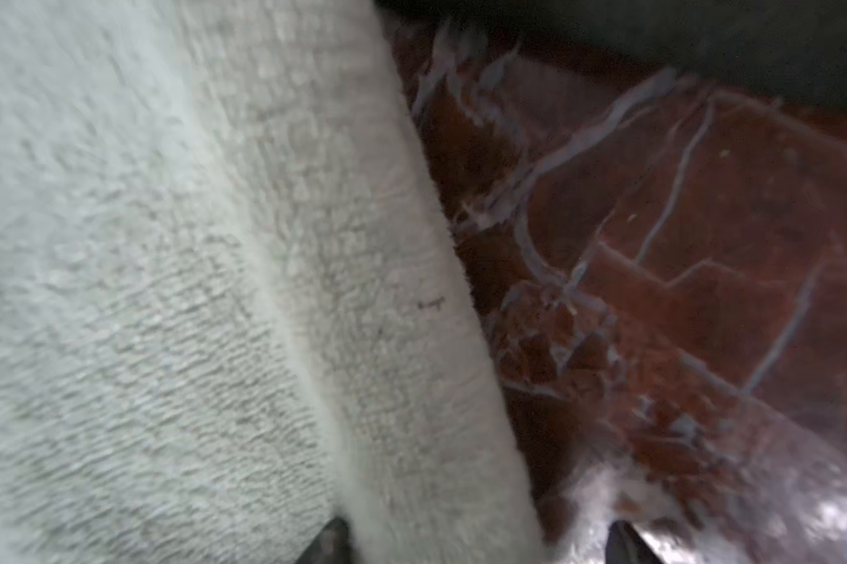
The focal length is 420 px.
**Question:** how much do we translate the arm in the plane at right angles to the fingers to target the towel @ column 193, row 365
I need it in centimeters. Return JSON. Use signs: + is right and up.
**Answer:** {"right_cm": -5.4, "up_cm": 4.3}

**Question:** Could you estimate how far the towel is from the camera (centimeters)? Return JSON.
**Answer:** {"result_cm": 7.8}

